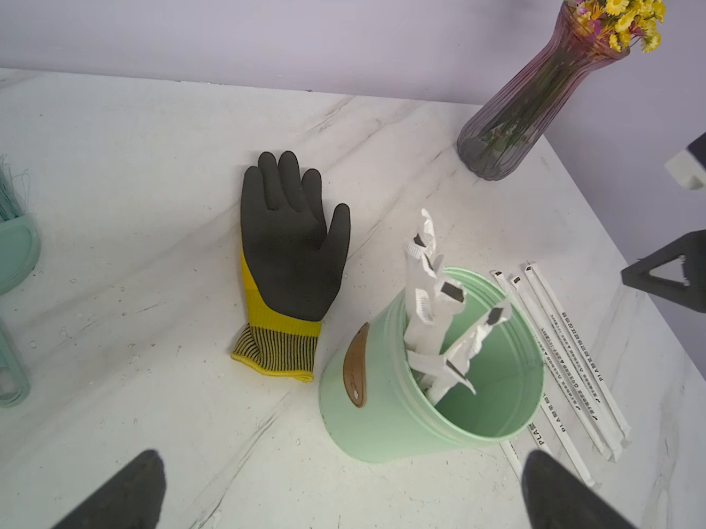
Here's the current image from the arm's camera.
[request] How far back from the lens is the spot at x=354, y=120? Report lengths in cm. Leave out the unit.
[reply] 52.4
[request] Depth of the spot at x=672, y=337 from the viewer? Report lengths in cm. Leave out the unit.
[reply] 58.4
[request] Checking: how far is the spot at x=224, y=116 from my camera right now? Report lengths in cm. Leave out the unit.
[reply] 43.5
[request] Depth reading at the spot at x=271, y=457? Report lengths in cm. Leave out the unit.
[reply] 29.1
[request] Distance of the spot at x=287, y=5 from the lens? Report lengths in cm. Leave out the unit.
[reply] 43.5
